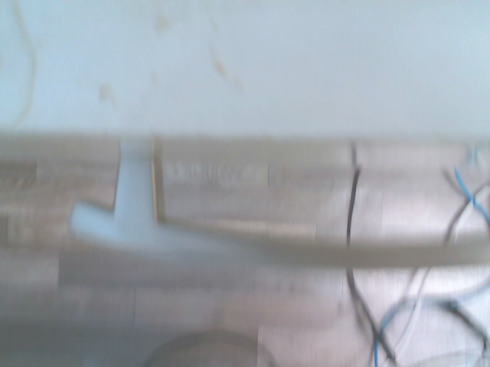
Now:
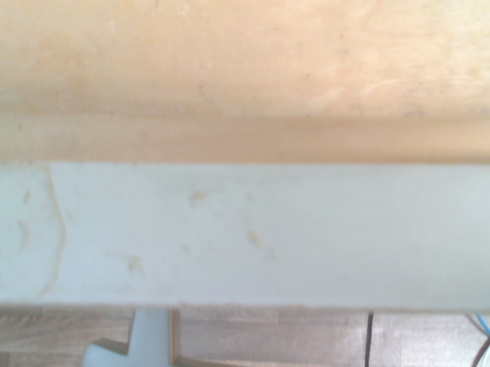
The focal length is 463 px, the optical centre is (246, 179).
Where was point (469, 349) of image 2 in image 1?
[447, 209]
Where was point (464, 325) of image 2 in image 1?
[444, 187]
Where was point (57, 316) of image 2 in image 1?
[52, 179]
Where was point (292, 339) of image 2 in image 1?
[279, 201]
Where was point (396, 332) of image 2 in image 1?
[379, 194]
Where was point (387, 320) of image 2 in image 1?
[371, 185]
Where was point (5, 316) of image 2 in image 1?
[0, 180]
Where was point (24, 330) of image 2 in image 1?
[20, 193]
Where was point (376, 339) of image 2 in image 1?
[359, 202]
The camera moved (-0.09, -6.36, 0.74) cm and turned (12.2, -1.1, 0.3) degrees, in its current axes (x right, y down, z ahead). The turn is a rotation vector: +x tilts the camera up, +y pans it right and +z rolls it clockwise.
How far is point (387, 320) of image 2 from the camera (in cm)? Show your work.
In image 1: (371, 185)
Lens distortion: small
Without the rotation = (371, 185) rotated by (-12.2, 1.1, -0.3) degrees = (384, 285)
Disparity in y = 285 − 320 = -35 px
Pixels from centre = 285 − 179 = 106 px
Depth = (focal length × move down − pixels from centre × move ahead) ÷ disparity = (463 × (-6.36) − 106 × 0.74) ÷ (-35) = (-2944.68 − 78.44) ÷ (-35) = -3023.12 ÷ (-35) = 86.4 cm
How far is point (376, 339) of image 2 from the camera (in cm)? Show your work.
In image 1: (359, 202)
Lens distortion: small
Without the rotation = (359, 202) rotated by (-12.2, 1.1, -0.3) degrees = (373, 303)
Disparity in y = 303 − 339 = -36 px
Pixels from centre = 303 − 179 = 124 px
Depth = (focal length × move down − pixels from centre × move ahead) ÷ disparity = (463 × (-6.36) − 124 × 0.74) ÷ (-36) = (-2944.68 − 91.76) ÷ (-36) = -3036.44 ÷ (-36) = 84.3 cm
